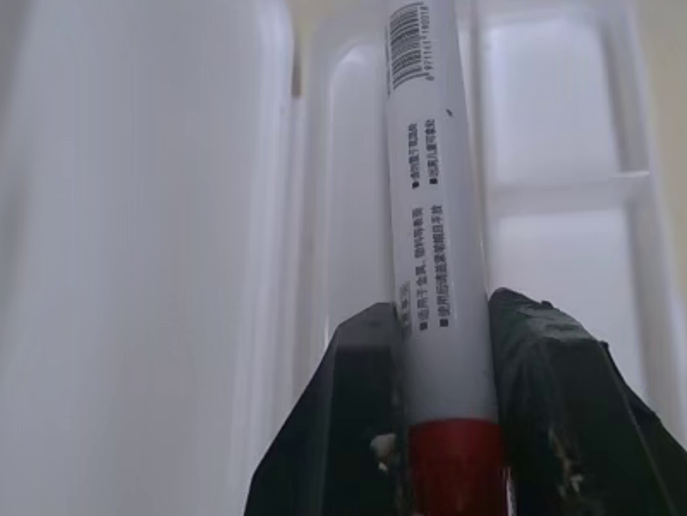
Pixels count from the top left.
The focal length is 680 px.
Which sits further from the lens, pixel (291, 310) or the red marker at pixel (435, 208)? Pixel (291, 310)
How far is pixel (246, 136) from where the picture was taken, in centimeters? Approximately 18.2 centimeters
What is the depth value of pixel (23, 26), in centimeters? Approximately 11.9 centimeters
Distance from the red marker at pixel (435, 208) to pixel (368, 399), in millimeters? Approximately 37 millimeters
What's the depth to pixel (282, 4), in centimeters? Approximately 20.1 centimeters
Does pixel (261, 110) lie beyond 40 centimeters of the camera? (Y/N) N
